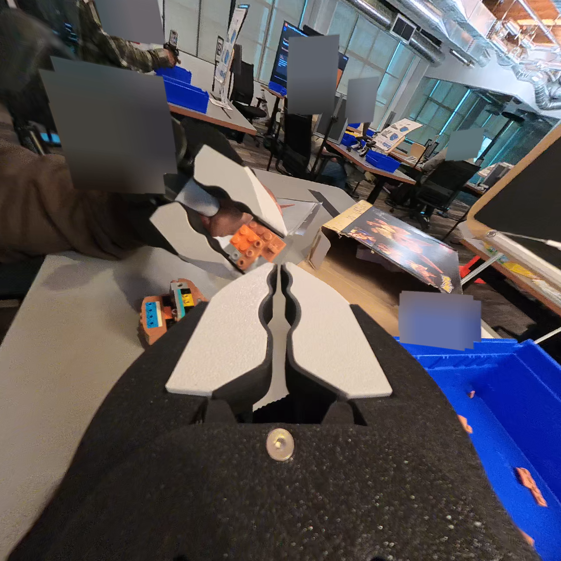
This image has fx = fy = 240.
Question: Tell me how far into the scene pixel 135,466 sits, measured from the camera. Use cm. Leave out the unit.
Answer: 4.6

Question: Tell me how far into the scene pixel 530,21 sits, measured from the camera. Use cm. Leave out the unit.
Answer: 402.1

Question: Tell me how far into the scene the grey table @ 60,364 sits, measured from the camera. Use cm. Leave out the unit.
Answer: 21.0

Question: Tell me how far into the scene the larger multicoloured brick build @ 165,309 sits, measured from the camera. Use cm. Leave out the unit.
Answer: 23.9

